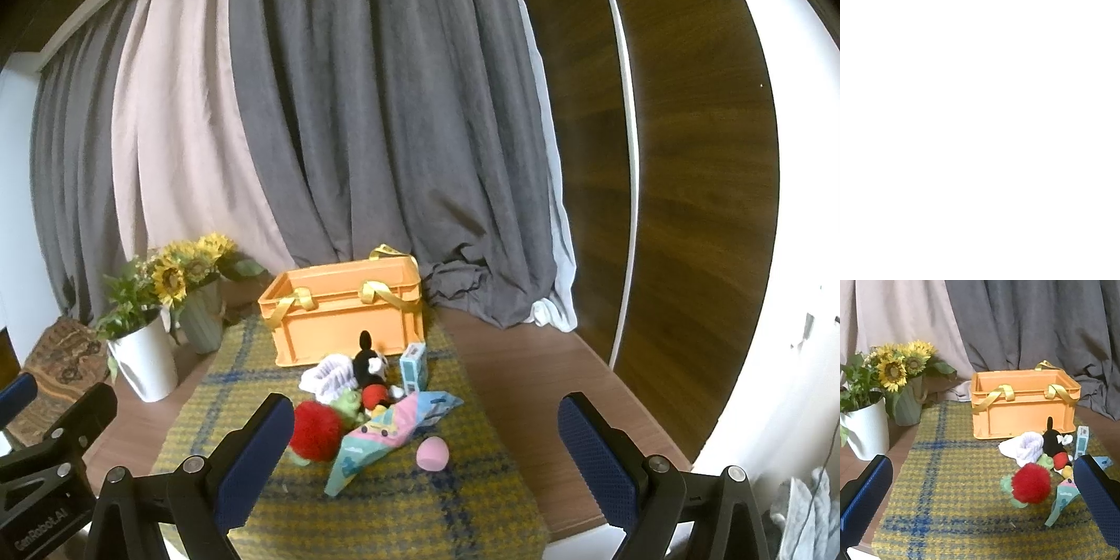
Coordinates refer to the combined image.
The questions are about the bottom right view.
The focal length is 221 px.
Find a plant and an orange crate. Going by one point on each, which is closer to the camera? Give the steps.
Plant: pixel (859, 384), depth: about 46.6 cm
Orange crate: pixel (1023, 408), depth: about 56.3 cm
Compare the depths: 46.6 < 56.3
Closer to the camera: plant
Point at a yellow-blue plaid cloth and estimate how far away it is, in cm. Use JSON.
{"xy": [971, 508], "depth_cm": 37.2}
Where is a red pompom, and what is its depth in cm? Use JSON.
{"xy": [1031, 482], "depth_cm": 35.6}
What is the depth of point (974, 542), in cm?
29.7
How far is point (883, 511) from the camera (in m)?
0.363
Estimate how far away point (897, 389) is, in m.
0.569
